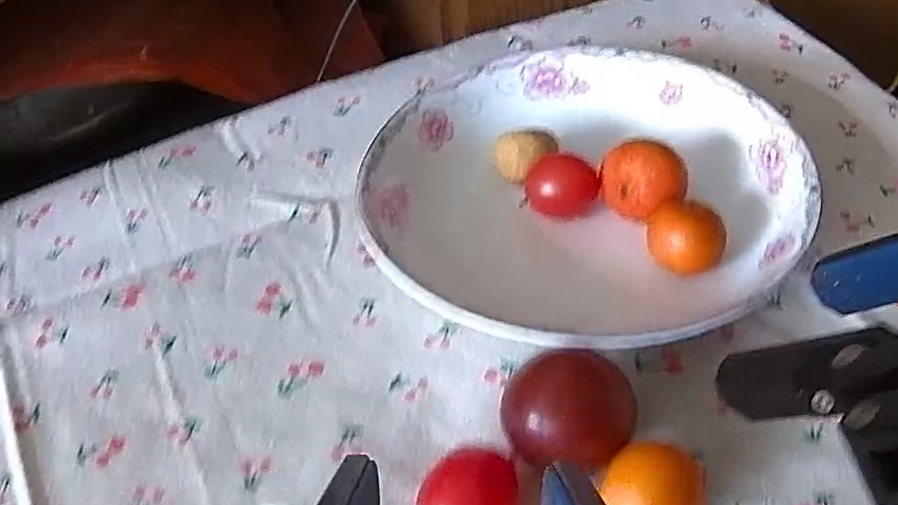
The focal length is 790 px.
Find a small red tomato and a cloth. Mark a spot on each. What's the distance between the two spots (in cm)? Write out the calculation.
Small red tomato: at (467, 497), depth: about 22.1 cm
Cloth: at (167, 340), depth: about 30.0 cm
Difference across the image: about 12.5 cm
Depth difference = 30.0 - 22.1 = 7.9 cm
Straight-line distance = sqrt(difference across the image^2 + depth difference^2) = sqrt(12.5^2 + 7.9^2) = 14.8 cm
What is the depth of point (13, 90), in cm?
36.7
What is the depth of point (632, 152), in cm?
30.1
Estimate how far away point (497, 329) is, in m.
0.250
